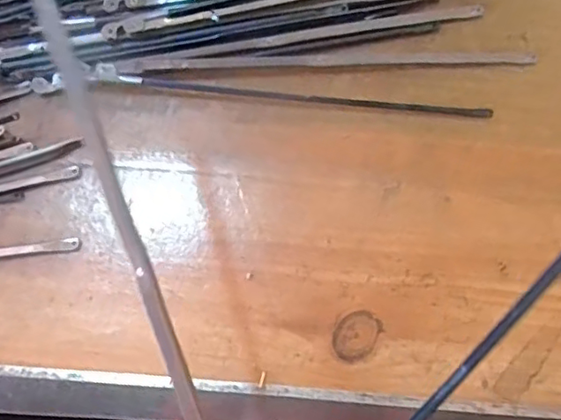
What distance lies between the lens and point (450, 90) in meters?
0.251

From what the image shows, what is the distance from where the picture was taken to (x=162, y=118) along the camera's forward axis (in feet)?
0.819

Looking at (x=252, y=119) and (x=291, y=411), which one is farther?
(x=252, y=119)

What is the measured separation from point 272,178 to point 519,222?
10.2cm

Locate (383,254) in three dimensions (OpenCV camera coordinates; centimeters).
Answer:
(4.1, 1.8, 23.8)

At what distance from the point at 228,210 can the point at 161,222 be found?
28 mm

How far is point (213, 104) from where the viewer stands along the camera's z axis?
251 millimetres

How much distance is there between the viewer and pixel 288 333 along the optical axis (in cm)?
23.3

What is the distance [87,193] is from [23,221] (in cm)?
2.8

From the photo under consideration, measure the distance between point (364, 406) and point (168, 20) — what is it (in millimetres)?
172

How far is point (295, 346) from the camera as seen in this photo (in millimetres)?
232

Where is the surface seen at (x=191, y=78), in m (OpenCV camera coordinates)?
(-0.037, -0.055, 0.251)

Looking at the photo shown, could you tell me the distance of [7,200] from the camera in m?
0.244

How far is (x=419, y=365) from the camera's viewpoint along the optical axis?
9.00 inches

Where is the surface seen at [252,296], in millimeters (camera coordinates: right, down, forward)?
(-11, 34, 237)

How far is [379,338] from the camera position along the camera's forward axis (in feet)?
0.760

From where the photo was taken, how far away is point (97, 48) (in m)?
0.243

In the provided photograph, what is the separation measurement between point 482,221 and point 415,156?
38 millimetres

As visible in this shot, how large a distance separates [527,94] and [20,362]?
23.2cm
